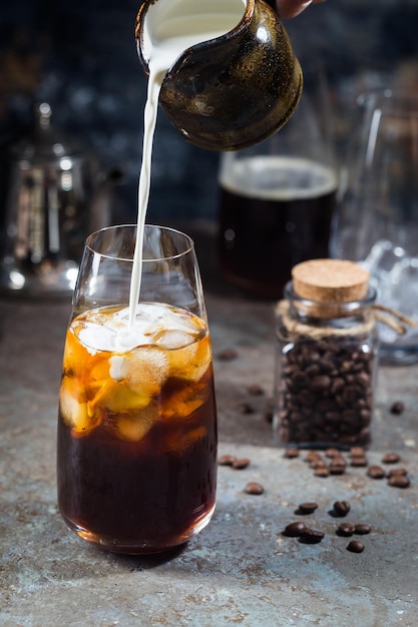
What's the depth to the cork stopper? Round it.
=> Approximately 29 inches.
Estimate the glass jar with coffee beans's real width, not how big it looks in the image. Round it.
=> Around 2 inches across.
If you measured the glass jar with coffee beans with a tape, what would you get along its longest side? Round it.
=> Around 4 inches, longest side.
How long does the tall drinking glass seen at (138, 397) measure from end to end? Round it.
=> 5 inches or so.
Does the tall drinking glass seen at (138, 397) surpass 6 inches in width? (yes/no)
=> No
